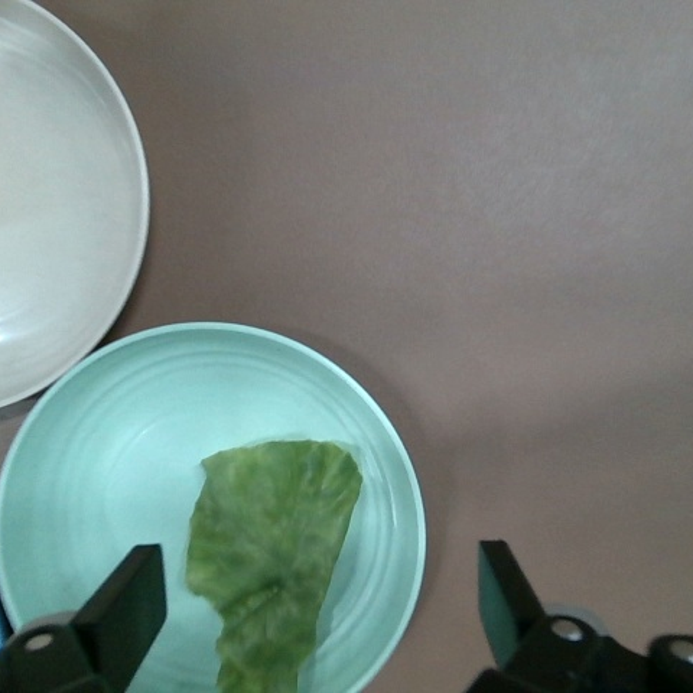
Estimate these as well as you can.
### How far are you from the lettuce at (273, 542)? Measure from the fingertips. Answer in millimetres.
95 millimetres

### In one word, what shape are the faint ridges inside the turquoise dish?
Circular

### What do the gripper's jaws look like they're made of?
They look like they're made of black plastic or metal, with metal screws.

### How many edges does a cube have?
Twelve edges

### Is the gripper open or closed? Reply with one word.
Open

